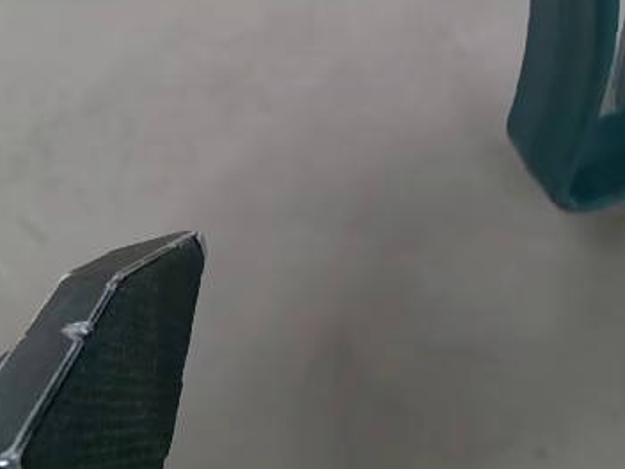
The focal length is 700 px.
Q: How far off is the handle seen at (585,66) from whoever took this picture?
A: about 8.8 centimeters
Q: What is the depth value of point (38,343)?
A: about 6.9 centimeters
Q: Distance of point (6,185) from the lens?
A: about 16.1 centimeters
Q: Distance of point (439,25) from the lens?
A: about 16.1 centimeters
Q: From the viewpoint of this shot, is point (63,379) under 3.6 centimeters away?
A: no
Q: how much further back is point (11,39) compared to point (384,166)
A: about 4.0 centimeters
Q: What is the Euclidean distance between point (38,343) and the handle seen at (585,66)?
A: about 7.2 centimeters
